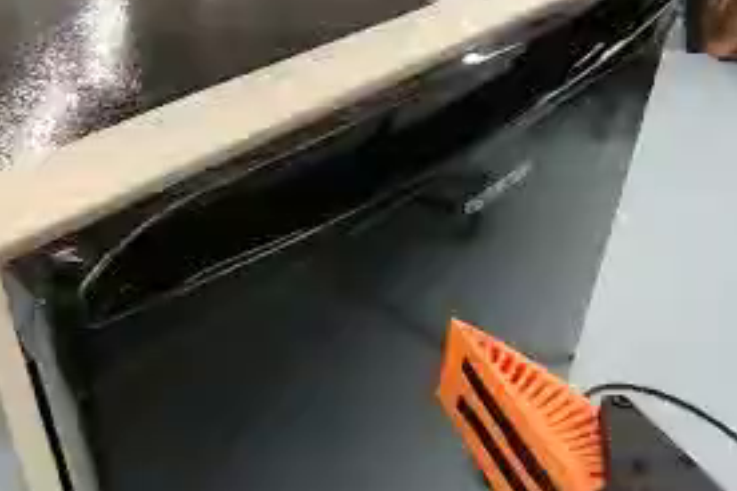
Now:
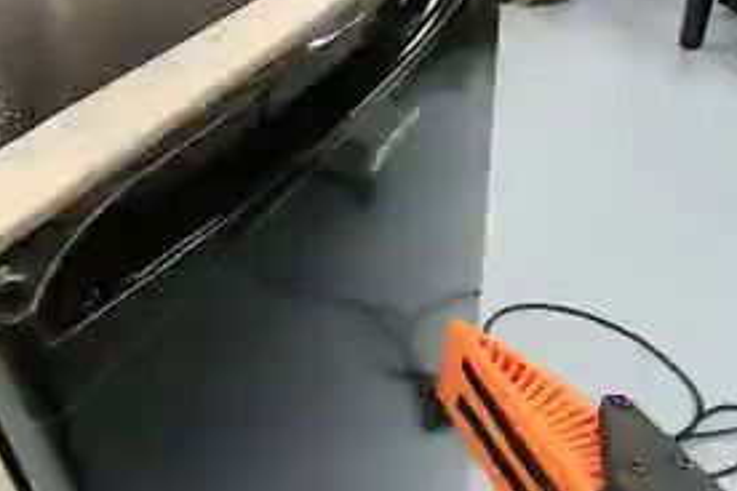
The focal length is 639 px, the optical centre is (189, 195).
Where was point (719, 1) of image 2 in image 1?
out of view
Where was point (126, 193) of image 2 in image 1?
[198, 199]
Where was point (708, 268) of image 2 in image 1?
out of view
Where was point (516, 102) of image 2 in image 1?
[677, 164]
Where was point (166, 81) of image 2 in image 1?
[268, 94]
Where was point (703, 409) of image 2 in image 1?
out of view
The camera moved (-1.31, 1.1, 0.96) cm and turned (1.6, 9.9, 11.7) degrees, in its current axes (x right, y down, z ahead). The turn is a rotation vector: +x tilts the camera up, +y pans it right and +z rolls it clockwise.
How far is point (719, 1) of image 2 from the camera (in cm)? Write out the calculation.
Match in image 1: out of view, so can't triangulate
Depth ~ 232.9 cm
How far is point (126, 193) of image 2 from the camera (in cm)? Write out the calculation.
Match in image 1: (198, 199)
Lens distortion: small
Corrected for the turn = (198, 199) rotated by (-1.6, -9.9, -11.7) degrees = (90, 226)
Parallax in x = 90 - 126 = -36 px
Pixels from centre = 90 - 189 = -99 px
Depth = (focal length * move right - pixels from centre * move ahead) / parallax = (639 * (-1.31) - (-99) * 0.96) / (-36) = (-837.09 - (-95.04)) / (-36) = -742.05 / (-36) = 20.6 cm
